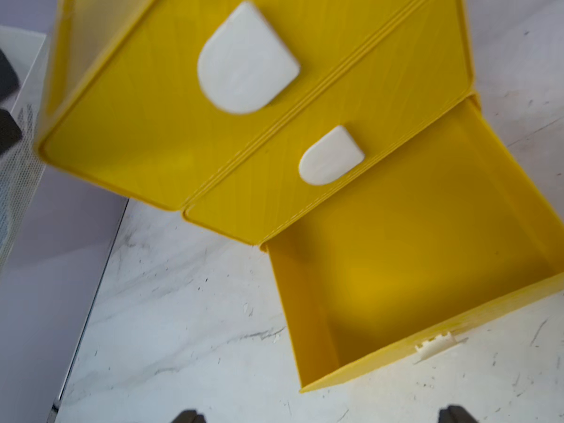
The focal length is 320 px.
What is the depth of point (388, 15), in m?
0.14
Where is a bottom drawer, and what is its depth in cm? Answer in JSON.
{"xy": [437, 244], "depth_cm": 25.5}
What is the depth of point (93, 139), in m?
0.14
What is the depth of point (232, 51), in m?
0.12
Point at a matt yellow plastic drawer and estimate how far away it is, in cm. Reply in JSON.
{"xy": [403, 85], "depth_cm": 17.5}
